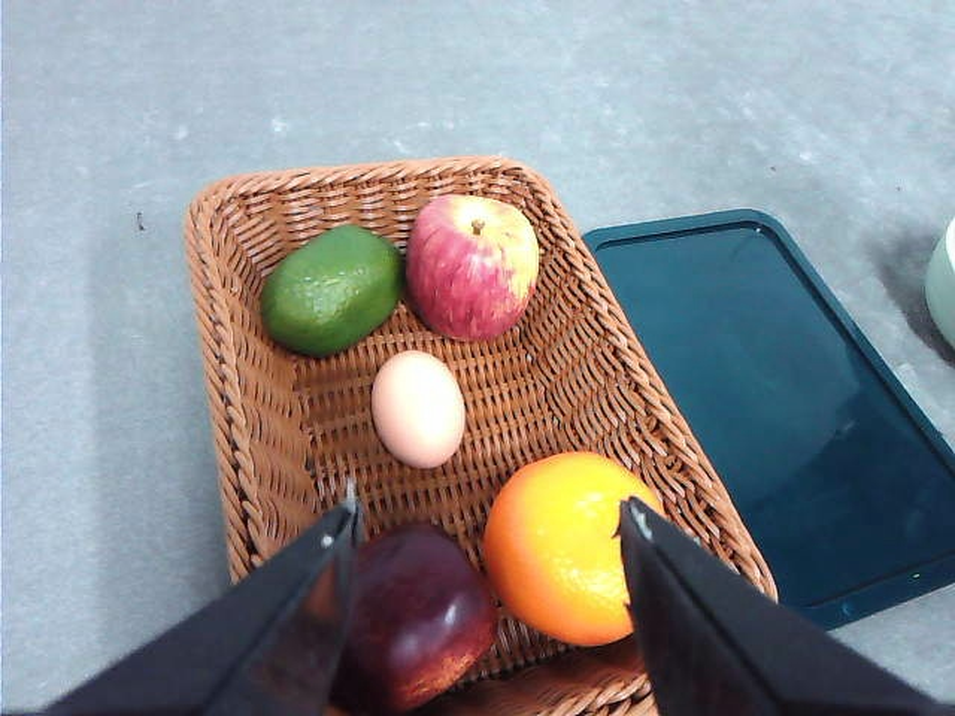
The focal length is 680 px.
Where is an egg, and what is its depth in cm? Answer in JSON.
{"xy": [415, 394], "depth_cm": 31.3}
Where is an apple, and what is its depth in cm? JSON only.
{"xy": [472, 245], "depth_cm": 33.3}
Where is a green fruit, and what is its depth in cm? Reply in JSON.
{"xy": [333, 290], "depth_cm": 32.8}
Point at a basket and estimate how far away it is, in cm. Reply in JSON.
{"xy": [569, 381], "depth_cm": 35.8}
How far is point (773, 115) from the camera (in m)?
0.600
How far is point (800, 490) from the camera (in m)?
0.372
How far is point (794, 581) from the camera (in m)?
0.340
